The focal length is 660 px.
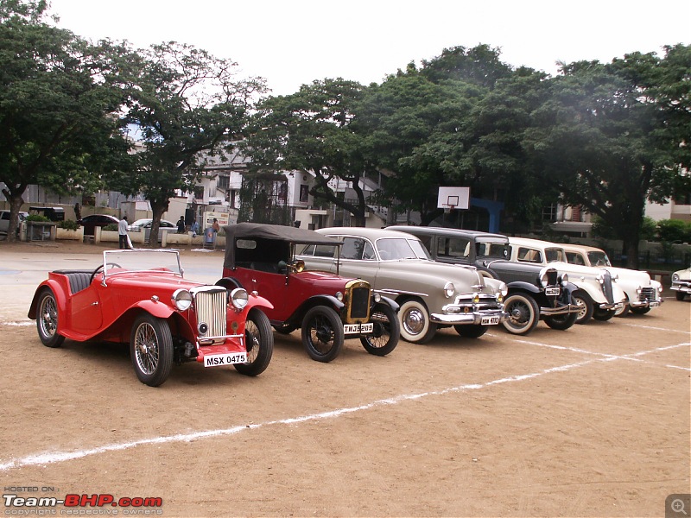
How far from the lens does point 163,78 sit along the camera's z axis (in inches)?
1228

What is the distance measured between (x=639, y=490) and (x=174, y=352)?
465 centimetres

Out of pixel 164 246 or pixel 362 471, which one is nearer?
pixel 362 471

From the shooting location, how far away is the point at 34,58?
2591cm

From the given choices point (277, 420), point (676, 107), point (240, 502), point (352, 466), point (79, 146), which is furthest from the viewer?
point (79, 146)

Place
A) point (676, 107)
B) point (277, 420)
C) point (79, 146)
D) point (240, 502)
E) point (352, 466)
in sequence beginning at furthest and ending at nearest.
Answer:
point (79, 146) > point (676, 107) > point (277, 420) > point (352, 466) > point (240, 502)

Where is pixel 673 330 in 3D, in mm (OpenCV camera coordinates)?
(7282, 1583, 14672)

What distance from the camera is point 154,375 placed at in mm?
6688

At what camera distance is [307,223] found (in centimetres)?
4591

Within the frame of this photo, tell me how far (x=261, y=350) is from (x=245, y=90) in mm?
27809

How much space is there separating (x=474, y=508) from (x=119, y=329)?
4.82 meters

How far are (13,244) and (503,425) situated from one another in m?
26.2

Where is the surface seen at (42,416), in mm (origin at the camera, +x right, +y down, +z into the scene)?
(-2593, 1350, 5656)

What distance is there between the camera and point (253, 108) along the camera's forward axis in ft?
111

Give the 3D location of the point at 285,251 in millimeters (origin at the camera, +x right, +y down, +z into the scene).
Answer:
(-885, -108, 9734)

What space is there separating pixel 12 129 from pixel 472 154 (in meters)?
19.3

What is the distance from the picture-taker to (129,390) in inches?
260

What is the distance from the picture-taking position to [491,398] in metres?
7.34

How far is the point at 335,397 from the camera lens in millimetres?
6941

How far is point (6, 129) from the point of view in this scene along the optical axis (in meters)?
26.4

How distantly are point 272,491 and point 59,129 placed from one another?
2603 centimetres

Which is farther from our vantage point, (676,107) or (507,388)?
(676,107)
